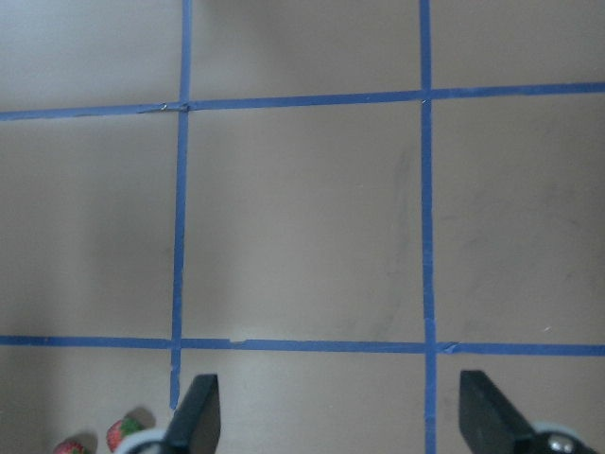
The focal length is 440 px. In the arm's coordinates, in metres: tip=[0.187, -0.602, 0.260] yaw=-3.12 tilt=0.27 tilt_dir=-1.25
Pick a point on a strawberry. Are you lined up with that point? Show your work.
Strawberry: at (127, 426)
Where the gripper would land: (343, 332)
Error right in the picture ≈ -0.207 m
Error up in the picture ≈ -0.085 m
Picture right, in the arm's axes = (cos(yaw), sin(yaw)) = (cos(-3.12), sin(-3.12)) = (-1.000, -0.022)
Picture up, in the arm's axes = (-sin(yaw), cos(yaw)) = (0.022, -1.000)
Move = error right × picture right + error up × picture up = -0.207 × (-1.000, -0.022) + (-0.085) × (0.022, -1.000) = (0.205, 0.090) m
New position = tip + move = (0.187, -0.602) + (0.205, 0.090) = (0.392, -0.512) m
Distance to move = √(0.205² + 0.090²) = 0.224 m
Lined up (within 0.02 m)? 0.224 ≥ 0.02, so no
